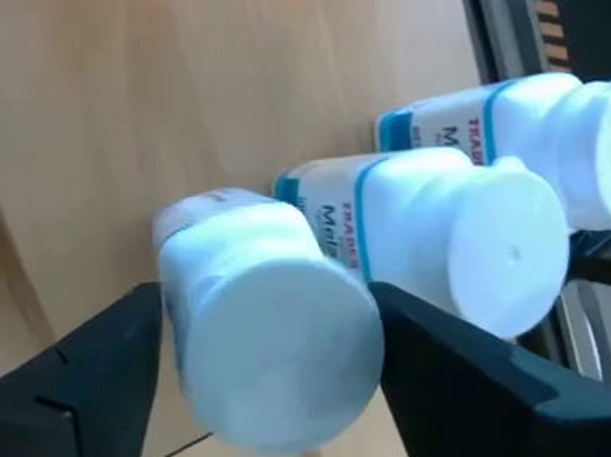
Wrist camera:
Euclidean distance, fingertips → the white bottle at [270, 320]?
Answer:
Approximately 2.1 cm.
